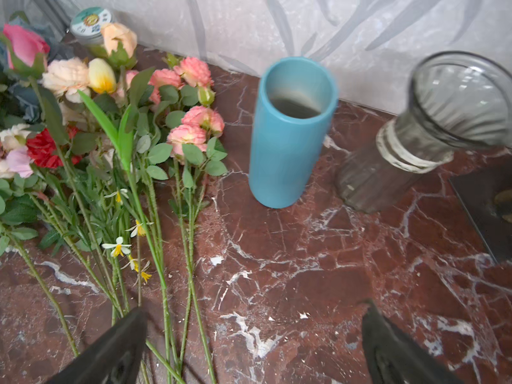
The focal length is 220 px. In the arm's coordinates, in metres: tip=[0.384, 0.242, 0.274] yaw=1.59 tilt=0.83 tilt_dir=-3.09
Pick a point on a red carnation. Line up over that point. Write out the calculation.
Red carnation: pixel (40, 146)
Where the gripper would land: (258, 292)
Error right in the image ≈ -0.302 m
Error up in the image ≈ 0.177 m
Image right, in the arm's axes = (cos(yaw), sin(yaw)) = (cos(1.59), sin(1.59)) = (-0.019, 1.000)
Image up, in the arm's axes = (-sin(yaw), cos(yaw)) = (-1.000, -0.019)
Move = error right · image right + error up · image up = -0.302 · (-0.019, 1.000) + 0.177 · (-1.000, -0.019) = (-0.171, -0.305) m
Goal = tip + move = (0.384, 0.242) + (-0.171, -0.305) = (0.213, -0.063) m
Length of the move = √((-0.171)² + (-0.305)²) = 0.350 m
Lined up to begin with (within 0.02 m)? 0.350 ≥ 0.02, so no
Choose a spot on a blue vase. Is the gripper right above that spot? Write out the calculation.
Blue vase: pixel (299, 91)
Where the gripper would land: (258, 292)
Error right in the image ≈ 0.045 m
Error up in the image ≈ 0.188 m
Image right, in the arm's axes = (cos(yaw), sin(yaw)) = (cos(1.59), sin(1.59)) = (-0.019, 1.000)
Image up, in the arm's axes = (-sin(yaw), cos(yaw)) = (-1.000, -0.019)
Move = error right · image right + error up · image up = 0.045 · (-0.019, 1.000) + 0.188 · (-1.000, -0.019) = (-0.189, 0.041) m
Goal = tip + move = (0.384, 0.242) + (-0.189, 0.041) = (0.195, 0.283) m
Length of the move = √((-0.189)² + 0.041²) = 0.193 m
Lined up (within 0.02 m)? 0.193 ≥ 0.02, so no
